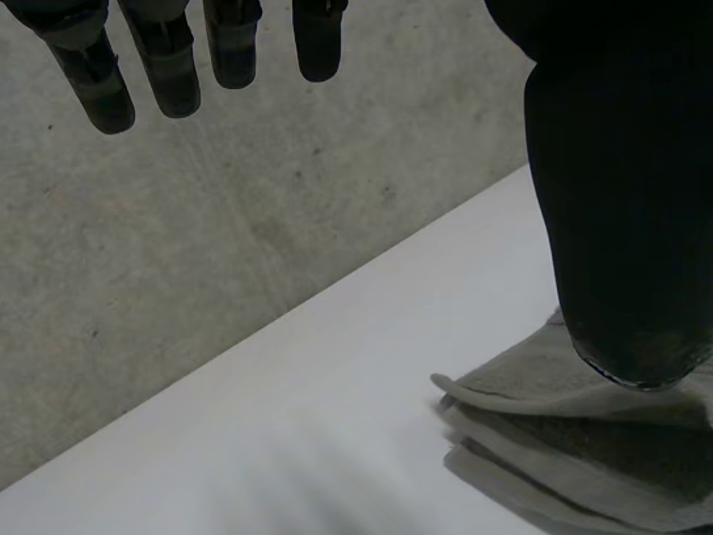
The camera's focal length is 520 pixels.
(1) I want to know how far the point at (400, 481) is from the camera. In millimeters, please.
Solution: Estimated at 345 mm.
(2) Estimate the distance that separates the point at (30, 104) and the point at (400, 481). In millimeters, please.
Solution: 518 mm or so.
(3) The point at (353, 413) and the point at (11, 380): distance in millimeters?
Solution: Around 386 mm.
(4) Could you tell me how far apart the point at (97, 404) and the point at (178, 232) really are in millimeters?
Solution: ~221 mm
